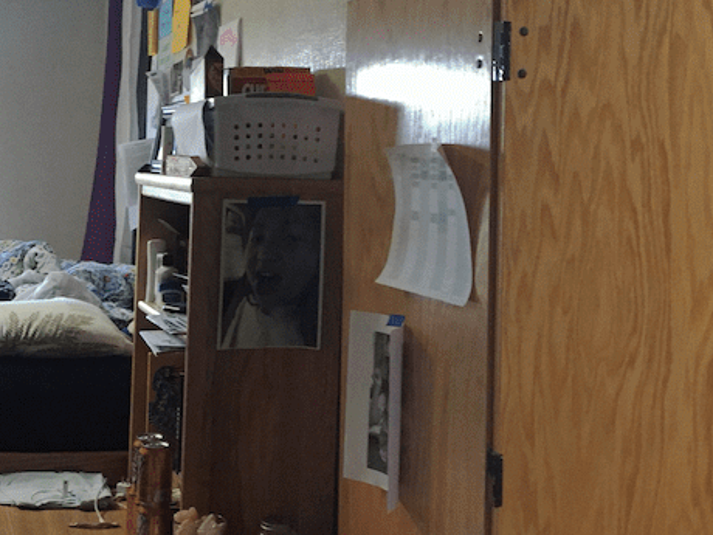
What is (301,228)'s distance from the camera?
305 centimetres

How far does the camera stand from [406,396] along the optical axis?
106 inches

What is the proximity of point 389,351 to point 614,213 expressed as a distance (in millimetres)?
474

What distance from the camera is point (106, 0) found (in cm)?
792

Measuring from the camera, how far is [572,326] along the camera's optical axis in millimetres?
2401

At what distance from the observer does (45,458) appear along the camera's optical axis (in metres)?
4.49

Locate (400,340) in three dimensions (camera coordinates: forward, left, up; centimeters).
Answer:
(270, -8, -11)

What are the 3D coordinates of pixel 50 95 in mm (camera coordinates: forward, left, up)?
(8054, 1206, 714)

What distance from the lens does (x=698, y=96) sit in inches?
96.6

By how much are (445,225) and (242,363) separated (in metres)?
0.83

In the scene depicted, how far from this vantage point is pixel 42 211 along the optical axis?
8.13 metres

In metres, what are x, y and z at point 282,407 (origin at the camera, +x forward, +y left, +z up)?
(3.21, 0.11, -0.24)

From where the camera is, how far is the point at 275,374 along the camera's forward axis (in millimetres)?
3208

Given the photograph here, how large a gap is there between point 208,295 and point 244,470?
0.35m

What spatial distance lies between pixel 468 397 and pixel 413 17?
0.60 m

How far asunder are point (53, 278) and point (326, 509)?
2.77m

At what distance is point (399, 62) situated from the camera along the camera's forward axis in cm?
276
